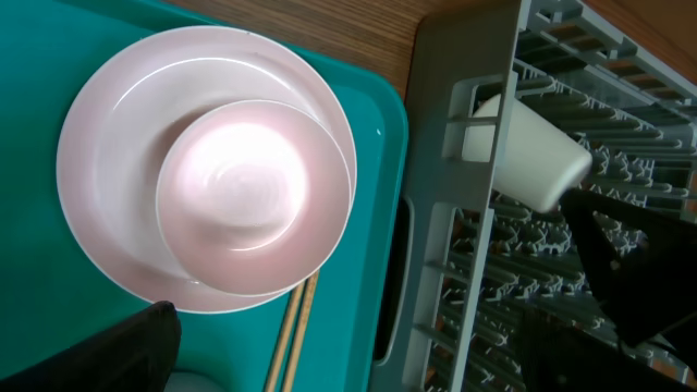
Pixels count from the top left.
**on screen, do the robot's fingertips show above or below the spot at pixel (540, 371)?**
above

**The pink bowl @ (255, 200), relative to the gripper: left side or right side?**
left

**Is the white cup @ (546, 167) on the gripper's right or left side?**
right

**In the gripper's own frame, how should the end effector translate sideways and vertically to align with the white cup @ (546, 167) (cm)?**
right 14.5 cm, down 2.2 cm

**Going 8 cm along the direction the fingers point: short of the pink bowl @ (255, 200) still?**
yes

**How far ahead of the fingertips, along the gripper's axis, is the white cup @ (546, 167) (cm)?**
about 17.2 cm

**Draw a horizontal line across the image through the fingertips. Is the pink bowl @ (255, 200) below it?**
no

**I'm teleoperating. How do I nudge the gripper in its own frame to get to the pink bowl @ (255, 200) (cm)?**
left 6.8 cm, down 4.3 cm, forward 15.7 cm

